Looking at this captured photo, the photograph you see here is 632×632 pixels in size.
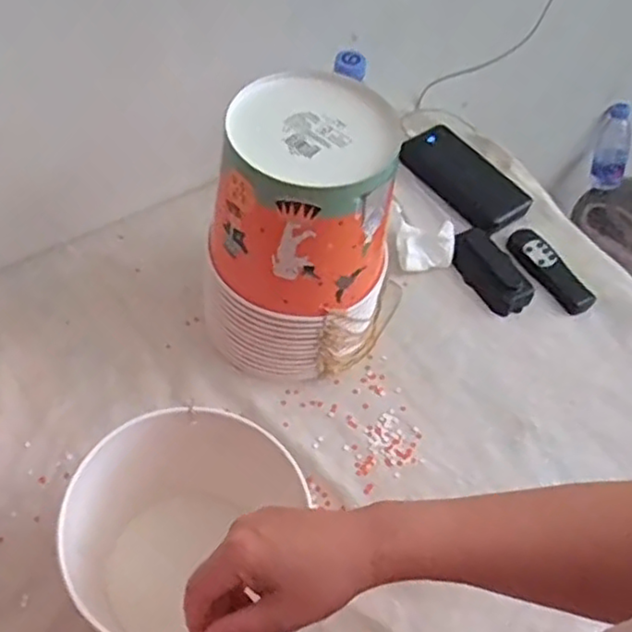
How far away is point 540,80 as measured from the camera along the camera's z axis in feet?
4.480

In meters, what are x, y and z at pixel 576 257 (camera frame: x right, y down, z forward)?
(0.286, -0.064, 0.786)

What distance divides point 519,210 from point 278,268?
38.6 cm

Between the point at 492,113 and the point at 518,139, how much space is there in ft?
0.276

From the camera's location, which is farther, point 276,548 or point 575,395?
point 575,395

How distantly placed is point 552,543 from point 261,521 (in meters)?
0.159

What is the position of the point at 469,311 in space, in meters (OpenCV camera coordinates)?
(0.161, -0.004, 0.739)

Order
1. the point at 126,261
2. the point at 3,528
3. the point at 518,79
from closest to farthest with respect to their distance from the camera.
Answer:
the point at 3,528 < the point at 126,261 < the point at 518,79

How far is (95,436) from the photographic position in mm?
600

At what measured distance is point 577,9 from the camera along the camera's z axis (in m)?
1.201

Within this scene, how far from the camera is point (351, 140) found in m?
0.526

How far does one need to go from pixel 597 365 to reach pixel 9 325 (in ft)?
1.915

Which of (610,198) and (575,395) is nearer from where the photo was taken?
(575,395)

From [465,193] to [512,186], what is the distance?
0.197ft

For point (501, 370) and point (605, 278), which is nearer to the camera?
point (501, 370)

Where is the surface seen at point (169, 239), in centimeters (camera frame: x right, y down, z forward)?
(-16.6, -8.6, 77.1)

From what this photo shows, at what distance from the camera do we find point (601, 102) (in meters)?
1.347

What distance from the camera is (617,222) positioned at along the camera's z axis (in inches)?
60.35

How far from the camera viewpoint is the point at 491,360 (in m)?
0.704

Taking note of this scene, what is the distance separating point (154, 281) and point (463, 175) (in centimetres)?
38.0

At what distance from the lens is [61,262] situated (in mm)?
696

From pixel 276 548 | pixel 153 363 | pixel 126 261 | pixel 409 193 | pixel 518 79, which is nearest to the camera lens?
pixel 276 548

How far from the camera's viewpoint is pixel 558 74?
1.343 meters
